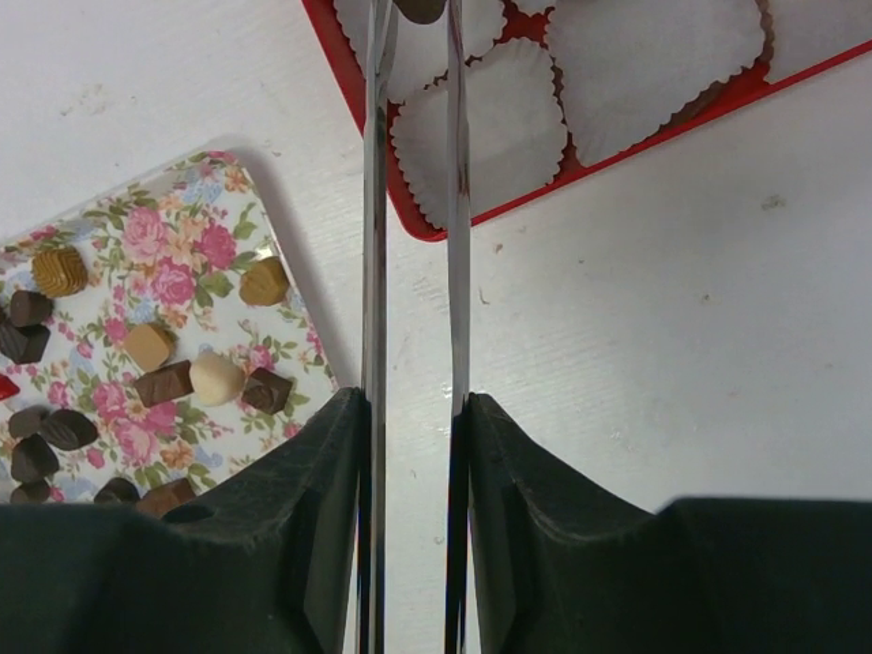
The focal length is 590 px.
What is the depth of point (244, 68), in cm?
31.6
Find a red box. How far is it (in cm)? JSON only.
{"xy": [728, 102], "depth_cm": 24.8}
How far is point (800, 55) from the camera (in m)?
0.254
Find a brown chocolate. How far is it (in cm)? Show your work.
Pixel: (162, 387)
Opposite edges: (138, 394), (189, 375)
Span in pixels = √((189 - 138)² + (394 - 375)²) = 54 px
Real span ≈ 3.4 cm
Distance from the camera = focal length · real span / span in pixels = 590 · 3.4 / 54 = 37.1 cm
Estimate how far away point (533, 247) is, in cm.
30.7
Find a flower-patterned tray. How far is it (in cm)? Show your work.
Pixel: (170, 237)
Opposite edges: (57, 220), (183, 475)
Span in pixels = √((183 - 57)² + (475 - 220)²) = 284 px
Real span ≈ 17.9 cm
Distance from the camera = focal length · real span / span in pixels = 590 · 17.9 / 284 = 37.2 cm
